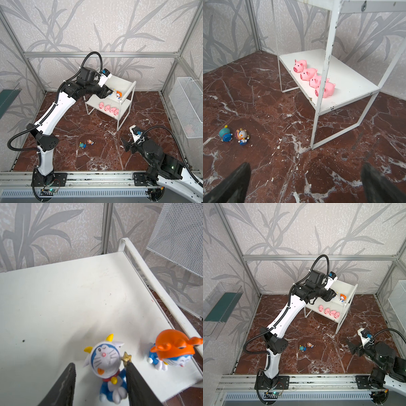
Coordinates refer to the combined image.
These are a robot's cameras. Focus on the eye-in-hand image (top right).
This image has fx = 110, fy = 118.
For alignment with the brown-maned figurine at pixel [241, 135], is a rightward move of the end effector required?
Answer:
No.
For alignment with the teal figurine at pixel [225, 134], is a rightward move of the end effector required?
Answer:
No.
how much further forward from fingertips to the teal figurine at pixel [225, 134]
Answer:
I'd say 21.6 centimetres.
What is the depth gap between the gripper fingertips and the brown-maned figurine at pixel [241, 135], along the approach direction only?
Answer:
Still 21.3 centimetres.
